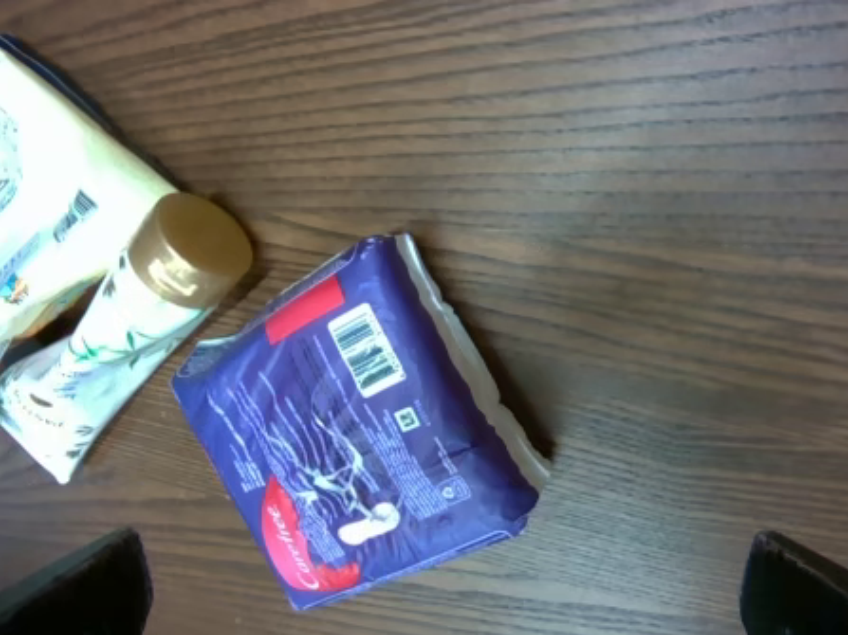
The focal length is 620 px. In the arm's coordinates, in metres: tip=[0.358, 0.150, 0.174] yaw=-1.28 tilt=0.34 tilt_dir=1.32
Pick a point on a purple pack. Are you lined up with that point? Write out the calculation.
Purple pack: at (382, 471)
Spot straight below the gripper: (567, 317)
Gap right in the image ≈ -0.062 m
Gap up in the image ≈ -0.054 m
Image right, in the arm's axes = (cos(yaw), sin(yaw)) = (cos(-1.28), sin(-1.28)) = (0.287, -0.958)
Image up, in the arm's axes = (-sin(yaw), cos(yaw)) = (0.958, 0.287)
Move = gap right * image right + gap up * image up = -0.062 * (0.287, -0.958) + (-0.054) * (0.958, 0.287) = (-0.070, 0.044) m
New position = tip + move = (0.358, 0.150) + (-0.070, 0.044) = (0.288, 0.194) m
Length of the move = sqrt((-0.070)^2 + 0.044^2) = 0.083 m
Lined up (within 0.02 m)? 0.083 >= 0.02, so no
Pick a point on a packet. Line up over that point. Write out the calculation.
Packet: at (19, 239)
Spot straight below the gripper: (567, 317)
Gap right in the image ≈ -0.268 m
Gap up in the image ≈ 0.026 m
Image right, in the arm's axes = (cos(yaw), sin(yaw)) = (cos(-1.28), sin(-1.28)) = (0.287, -0.958)
Image up, in the arm's axes = (-sin(yaw), cos(yaw)) = (0.958, 0.287)
Move = gap right * image right + gap up * image up = -0.268 * (0.287, -0.958) + 0.026 * (0.958, 0.287) = (-0.052, 0.264) m
New position = tip + move = (0.358, 0.150) + (-0.052, 0.264) = (0.306, 0.414) m
Length of the move = sqrt((-0.052)^2 + 0.264^2) = 0.269 m
Lined up already (within 0.02 m)? 0.269 >= 0.02, so no
